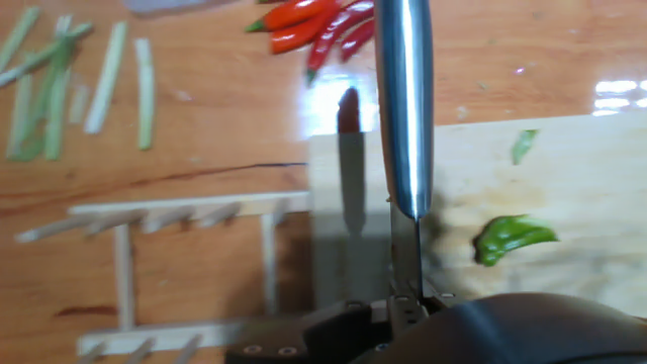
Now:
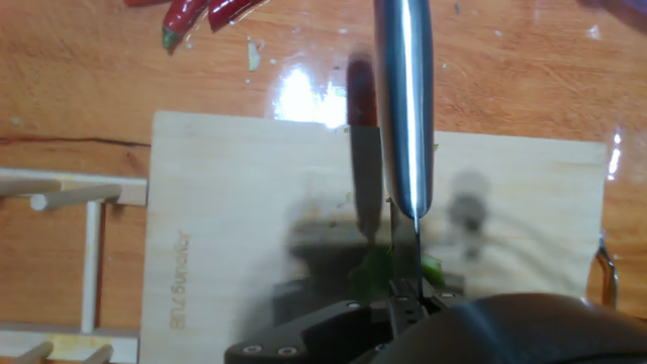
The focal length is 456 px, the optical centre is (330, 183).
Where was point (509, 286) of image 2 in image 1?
[609, 236]
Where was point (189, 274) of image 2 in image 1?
[351, 260]
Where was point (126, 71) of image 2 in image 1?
[276, 107]
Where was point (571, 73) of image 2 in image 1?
[636, 55]
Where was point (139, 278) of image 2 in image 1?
[308, 269]
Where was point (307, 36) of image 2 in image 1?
hidden
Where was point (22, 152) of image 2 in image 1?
[203, 182]
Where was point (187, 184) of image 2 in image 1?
[340, 190]
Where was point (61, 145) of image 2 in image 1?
[233, 173]
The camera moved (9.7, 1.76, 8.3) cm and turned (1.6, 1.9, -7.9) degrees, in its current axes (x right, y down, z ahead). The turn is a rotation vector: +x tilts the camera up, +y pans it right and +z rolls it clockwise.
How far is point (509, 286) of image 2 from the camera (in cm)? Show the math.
Same point in image 1: (609, 236)
Lens distortion: small
With the camera's turn undone = (609, 236) rotated by (-1.6, -1.9, 7.9) degrees = (579, 284)
Parallax in x = 579 − 509 = 70 px
Pixels from centre = 579 − 330 = 249 px
Depth = (focal length × move right − pixels from centre × move ahead) / parallax = (456 × 9.7 − 249 × 8.3) / 70 = (4423.2 − 2066.7) / 70 = 2356.5 / 70 = 33.7 cm
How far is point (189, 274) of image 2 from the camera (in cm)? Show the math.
Same point in image 1: (351, 260)
Lens distortion: small
With the camera's turn undone = (351, 260) rotated by (-1.6, -1.9, 7.9) degrees = (324, 274)
Parallax in x = 324 − 189 = 135 px
Pixels from centre = 324 − 330 = -6 px
Depth = (focal length × move right − pixels from centre × move ahead) / parallax = (456 × 9.7 − (-6) × 8.3) / 135 = (4423.2 − (-49.8)) / 135 = 4473 / 135 = 33.1 cm
